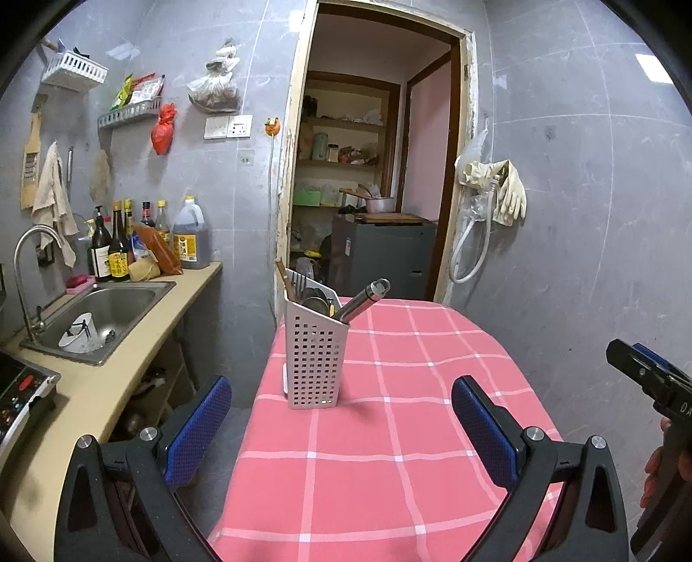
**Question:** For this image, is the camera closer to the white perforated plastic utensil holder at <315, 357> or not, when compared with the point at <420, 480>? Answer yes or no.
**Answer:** no

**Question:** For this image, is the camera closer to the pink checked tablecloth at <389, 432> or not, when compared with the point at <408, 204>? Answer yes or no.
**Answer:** yes

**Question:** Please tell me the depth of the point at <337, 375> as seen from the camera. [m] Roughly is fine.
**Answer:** approximately 0.34 m

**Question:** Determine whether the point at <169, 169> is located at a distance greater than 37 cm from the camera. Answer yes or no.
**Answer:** yes

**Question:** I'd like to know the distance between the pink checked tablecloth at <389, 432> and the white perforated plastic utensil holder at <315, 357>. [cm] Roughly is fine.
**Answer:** approximately 14 cm

